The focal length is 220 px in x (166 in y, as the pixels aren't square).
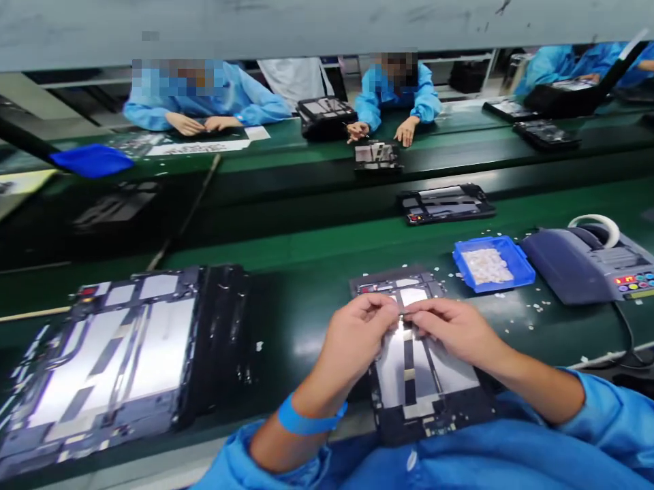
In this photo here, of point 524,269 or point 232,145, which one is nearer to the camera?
point 524,269

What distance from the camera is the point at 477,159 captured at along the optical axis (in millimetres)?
626

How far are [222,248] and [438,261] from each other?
525mm

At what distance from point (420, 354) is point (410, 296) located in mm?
112

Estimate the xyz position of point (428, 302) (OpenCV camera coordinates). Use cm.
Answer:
(12.5, 9.9, 25.3)

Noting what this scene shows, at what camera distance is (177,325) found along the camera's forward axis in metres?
0.360

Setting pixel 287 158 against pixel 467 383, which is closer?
pixel 467 383

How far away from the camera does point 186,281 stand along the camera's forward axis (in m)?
0.400

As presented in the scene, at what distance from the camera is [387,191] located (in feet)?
2.534

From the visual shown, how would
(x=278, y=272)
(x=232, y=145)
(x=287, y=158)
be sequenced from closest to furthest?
(x=278, y=272) < (x=287, y=158) < (x=232, y=145)

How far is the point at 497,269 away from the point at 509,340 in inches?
7.02

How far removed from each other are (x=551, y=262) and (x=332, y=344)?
43.9 cm

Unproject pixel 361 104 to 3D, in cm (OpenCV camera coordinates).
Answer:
(13.1, -72.6, 85.4)

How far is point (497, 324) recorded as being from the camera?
0.325m

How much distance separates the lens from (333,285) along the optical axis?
1.578 ft

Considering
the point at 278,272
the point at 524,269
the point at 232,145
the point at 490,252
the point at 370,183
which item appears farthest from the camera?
the point at 232,145

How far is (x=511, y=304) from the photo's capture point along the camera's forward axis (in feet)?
1.109

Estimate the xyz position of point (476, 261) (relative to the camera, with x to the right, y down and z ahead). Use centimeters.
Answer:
(31.9, 4.8, 40.1)

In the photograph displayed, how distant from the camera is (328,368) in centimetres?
24.0

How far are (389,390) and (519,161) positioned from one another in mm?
887

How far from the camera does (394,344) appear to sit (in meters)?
0.311

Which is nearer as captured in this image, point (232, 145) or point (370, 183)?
point (370, 183)

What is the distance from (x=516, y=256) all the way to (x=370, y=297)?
0.340 meters
